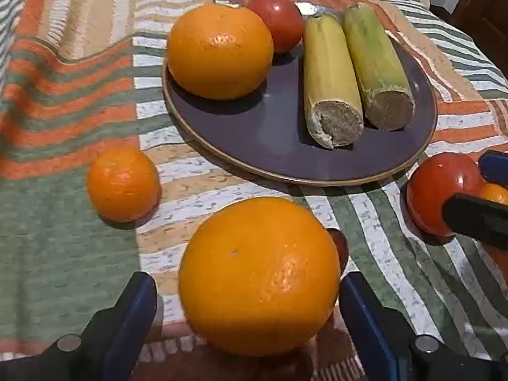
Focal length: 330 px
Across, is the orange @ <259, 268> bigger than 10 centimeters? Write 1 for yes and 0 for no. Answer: 0
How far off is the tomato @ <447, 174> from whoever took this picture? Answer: approximately 14.8 centimeters
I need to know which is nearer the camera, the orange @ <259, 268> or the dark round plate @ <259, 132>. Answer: the orange
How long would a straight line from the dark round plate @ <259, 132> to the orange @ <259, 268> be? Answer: approximately 10.9 centimeters
